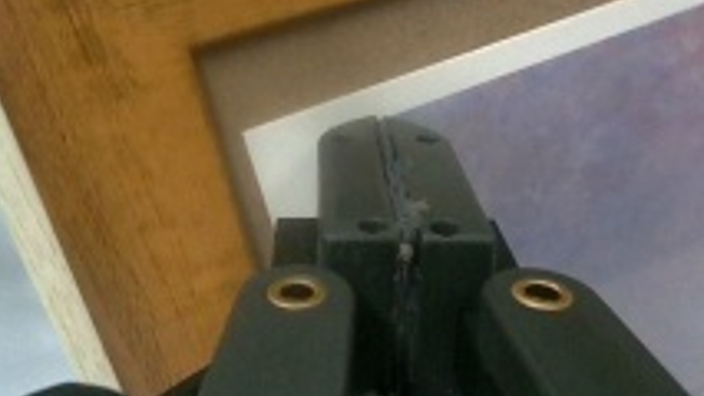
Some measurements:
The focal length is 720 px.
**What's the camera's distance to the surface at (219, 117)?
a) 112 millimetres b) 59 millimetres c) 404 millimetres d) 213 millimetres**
a

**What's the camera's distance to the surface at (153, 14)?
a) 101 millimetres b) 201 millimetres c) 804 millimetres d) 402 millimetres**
a

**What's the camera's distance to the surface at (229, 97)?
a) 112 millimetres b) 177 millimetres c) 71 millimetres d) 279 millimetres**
a

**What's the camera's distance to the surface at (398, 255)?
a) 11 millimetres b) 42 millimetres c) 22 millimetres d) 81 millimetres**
d

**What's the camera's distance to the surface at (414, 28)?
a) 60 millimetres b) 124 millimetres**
b

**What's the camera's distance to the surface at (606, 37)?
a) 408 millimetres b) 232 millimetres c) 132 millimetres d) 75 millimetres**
c

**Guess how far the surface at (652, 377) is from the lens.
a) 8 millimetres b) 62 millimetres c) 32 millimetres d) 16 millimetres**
b

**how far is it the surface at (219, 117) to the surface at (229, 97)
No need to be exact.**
4 millimetres.

